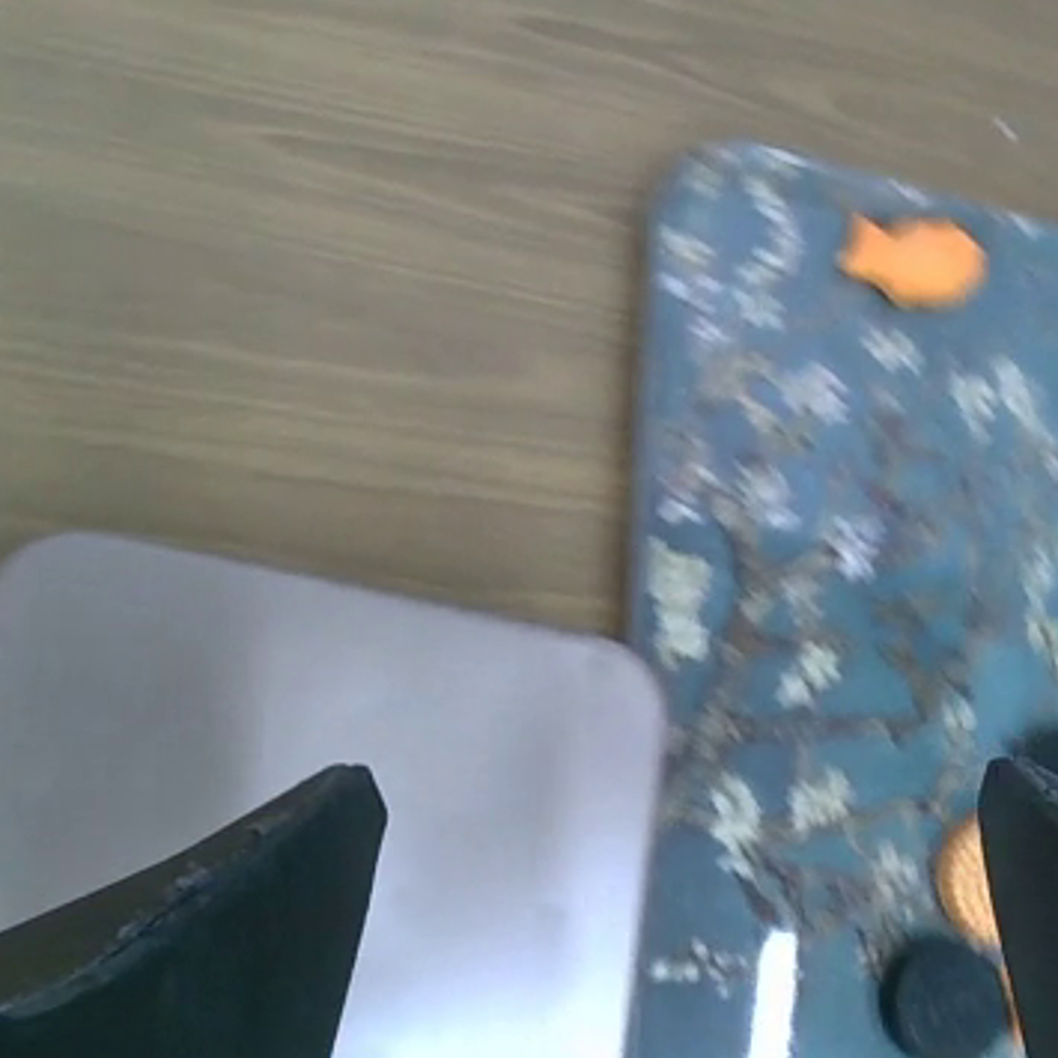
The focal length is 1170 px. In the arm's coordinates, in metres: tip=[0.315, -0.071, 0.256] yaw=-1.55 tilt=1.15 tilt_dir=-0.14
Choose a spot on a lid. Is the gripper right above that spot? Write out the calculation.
Lid: at (153, 689)
Spot straight below the gripper: (448, 874)
Offset right in the picture ≈ -0.078 m
Offset up in the picture ≈ 0.044 m
Picture right, in the arm's axes = (cos(yaw), sin(yaw)) = (cos(-1.55), sin(-1.55)) = (0.021, -1.000)
Picture up, in the arm's axes = (-sin(yaw), cos(yaw)) = (1.000, 0.021)
Move = offset right × picture right + offset up × picture up = -0.078 × (0.021, -1.000) + 0.044 × (1.000, 0.021) = (0.042, 0.079) m
Target = tip + move = (0.315, -0.071) + (0.042, 0.079) = (0.357, 0.008) m
Length of the move = √(0.042² + 0.079²) = 0.089 m
Lined up (within 0.02 m)? 0.089 ≥ 0.02, so no
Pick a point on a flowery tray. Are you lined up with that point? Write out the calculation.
Flowery tray: at (934, 534)
Spot straight below the gripper: (448, 874)
Offset right in the picture ≈ 0.194 m
Offset up in the picture ≈ 0.139 m
Picture right, in the arm's axes = (cos(yaw), sin(yaw)) = (cos(-1.55), sin(-1.55)) = (0.021, -1.000)
Picture up, in the arm's axes = (-sin(yaw), cos(yaw)) = (1.000, 0.021)
Move = offset right × picture right + offset up × picture up = 0.194 × (0.021, -1.000) + 0.139 × (1.000, 0.021) = (0.143, -0.191) m
Target = tip + move = (0.315, -0.071) + (0.143, -0.191) = (0.458, -0.262) m
Length of the move = √(0.143² + (-0.191)²) = 0.239 m
Lined up (within 0.02 m)? 0.239 ≥ 0.02, so no
